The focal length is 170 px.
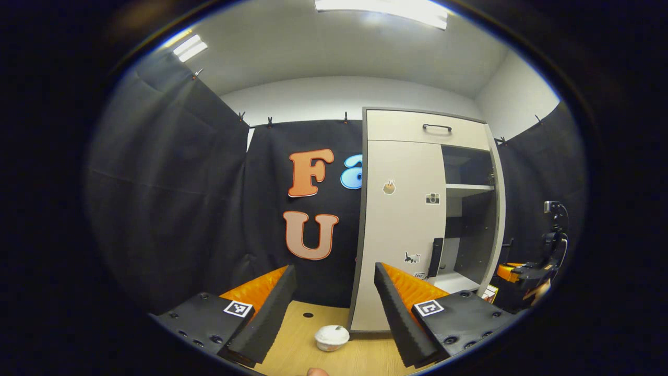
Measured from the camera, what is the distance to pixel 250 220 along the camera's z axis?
2.956 feet

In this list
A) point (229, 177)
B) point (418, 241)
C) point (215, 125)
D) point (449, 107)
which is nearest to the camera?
point (418, 241)

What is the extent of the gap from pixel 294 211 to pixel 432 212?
2.461 feet

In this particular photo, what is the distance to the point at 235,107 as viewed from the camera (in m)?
2.018

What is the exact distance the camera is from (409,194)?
0.467 m

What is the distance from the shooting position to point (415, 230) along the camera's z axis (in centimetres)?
44.1

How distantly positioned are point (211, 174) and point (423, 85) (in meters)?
2.726

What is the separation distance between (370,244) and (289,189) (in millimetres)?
678

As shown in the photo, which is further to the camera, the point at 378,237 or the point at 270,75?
the point at 270,75

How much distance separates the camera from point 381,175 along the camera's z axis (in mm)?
494

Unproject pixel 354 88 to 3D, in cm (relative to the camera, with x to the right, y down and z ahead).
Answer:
(28.8, -156.4, 185.6)

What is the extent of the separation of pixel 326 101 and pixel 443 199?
2.002 metres

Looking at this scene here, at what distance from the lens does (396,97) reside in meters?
1.760

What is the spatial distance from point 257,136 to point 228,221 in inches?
27.62

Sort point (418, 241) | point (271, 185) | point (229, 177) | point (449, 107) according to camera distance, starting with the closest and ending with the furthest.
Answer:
point (418, 241), point (229, 177), point (271, 185), point (449, 107)

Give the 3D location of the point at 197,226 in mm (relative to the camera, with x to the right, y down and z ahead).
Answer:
(-587, 179, 529)

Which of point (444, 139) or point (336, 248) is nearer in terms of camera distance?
point (444, 139)

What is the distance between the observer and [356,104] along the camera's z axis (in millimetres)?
1824

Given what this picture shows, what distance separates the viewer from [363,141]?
0.529 meters

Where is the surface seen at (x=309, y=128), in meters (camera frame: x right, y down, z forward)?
(-0.166, -0.482, 1.069)

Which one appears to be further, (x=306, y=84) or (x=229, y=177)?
(x=306, y=84)

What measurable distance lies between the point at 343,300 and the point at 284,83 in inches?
118.19

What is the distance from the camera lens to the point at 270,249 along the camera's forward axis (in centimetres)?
94.7
